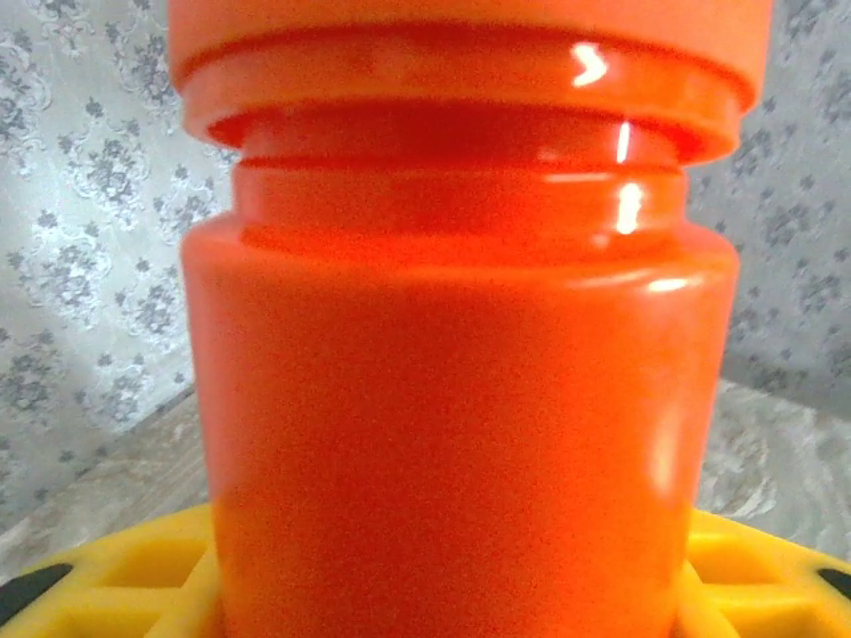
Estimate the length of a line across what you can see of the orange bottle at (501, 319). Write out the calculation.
Real size ≈ 5.3 cm
Edge pixels: (190, 319), (726, 319)
Size in pixels = 726 − 190 = 536 px
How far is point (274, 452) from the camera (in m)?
0.049
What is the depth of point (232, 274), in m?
0.047
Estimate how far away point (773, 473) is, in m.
0.480
